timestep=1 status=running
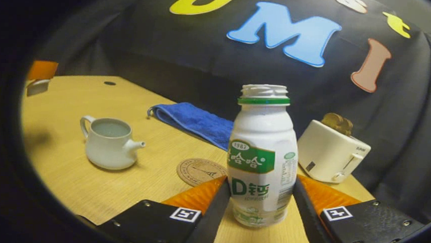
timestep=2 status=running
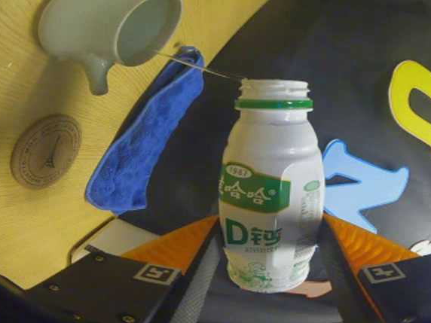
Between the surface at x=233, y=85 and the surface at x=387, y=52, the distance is 439mm.
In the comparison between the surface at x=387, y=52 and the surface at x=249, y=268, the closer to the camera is the surface at x=249, y=268.
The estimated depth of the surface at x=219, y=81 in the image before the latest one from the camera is 516mm.
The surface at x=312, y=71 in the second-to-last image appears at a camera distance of 394mm.
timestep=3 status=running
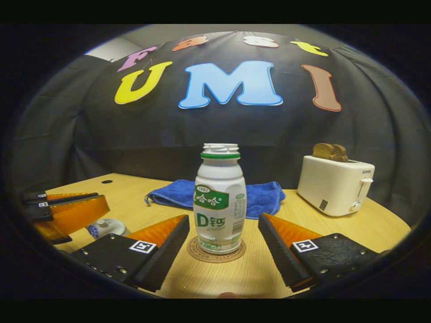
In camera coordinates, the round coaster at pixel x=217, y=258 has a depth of 142mm.
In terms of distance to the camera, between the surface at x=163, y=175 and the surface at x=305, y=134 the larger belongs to the surface at x=163, y=175.
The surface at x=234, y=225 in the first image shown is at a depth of 153mm.
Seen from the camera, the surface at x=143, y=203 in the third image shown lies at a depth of 327mm.
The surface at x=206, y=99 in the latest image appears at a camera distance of 432mm.
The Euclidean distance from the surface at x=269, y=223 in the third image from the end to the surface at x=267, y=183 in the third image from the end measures 66mm.
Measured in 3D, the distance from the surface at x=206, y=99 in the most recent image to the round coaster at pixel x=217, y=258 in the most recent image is 498mm.
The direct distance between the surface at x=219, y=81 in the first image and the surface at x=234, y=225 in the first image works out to 476mm.
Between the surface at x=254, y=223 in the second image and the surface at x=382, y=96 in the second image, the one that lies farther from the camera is the surface at x=382, y=96 in the second image.
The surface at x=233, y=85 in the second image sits 498mm from the camera.
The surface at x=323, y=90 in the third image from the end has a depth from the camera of 398mm.
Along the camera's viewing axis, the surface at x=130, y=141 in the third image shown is 579mm out.
